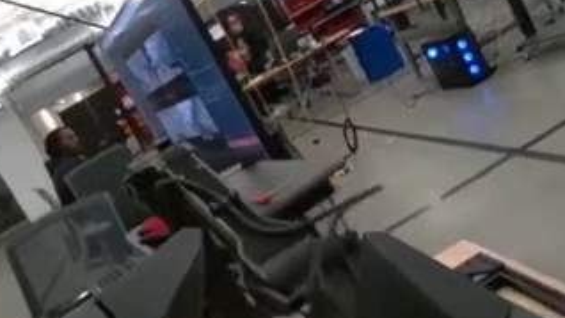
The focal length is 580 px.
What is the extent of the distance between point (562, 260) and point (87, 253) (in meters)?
1.865

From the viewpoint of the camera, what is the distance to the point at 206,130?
128.3 cm

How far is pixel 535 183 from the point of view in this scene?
3126 millimetres

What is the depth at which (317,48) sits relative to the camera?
214.79 inches

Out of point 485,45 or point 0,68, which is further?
point 485,45

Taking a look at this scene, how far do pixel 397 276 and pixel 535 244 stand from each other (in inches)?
109.77

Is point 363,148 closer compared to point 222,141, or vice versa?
point 222,141

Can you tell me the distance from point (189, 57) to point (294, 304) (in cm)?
78.8

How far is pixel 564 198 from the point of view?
9.418ft

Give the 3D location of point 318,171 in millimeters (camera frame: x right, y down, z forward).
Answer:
(79, 28, 1334)

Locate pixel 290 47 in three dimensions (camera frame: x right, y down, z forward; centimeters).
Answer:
(6.0, -103.3, 536.9)

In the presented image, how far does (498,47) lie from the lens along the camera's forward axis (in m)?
5.517

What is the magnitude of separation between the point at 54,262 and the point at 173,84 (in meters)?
0.936

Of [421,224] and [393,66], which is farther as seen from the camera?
[393,66]

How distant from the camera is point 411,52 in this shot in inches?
224.79

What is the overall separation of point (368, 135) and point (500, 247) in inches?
99.70

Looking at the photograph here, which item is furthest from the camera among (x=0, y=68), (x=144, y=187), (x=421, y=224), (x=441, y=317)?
(x=0, y=68)

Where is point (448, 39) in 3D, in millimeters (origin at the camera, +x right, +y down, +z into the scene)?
(1413, -1026, 5120)

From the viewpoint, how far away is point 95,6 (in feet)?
14.981

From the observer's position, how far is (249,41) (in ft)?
17.252

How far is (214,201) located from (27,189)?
454.9 centimetres

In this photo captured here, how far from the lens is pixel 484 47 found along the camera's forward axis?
5536mm

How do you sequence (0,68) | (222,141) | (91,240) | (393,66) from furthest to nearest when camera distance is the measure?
(393,66), (0,68), (91,240), (222,141)
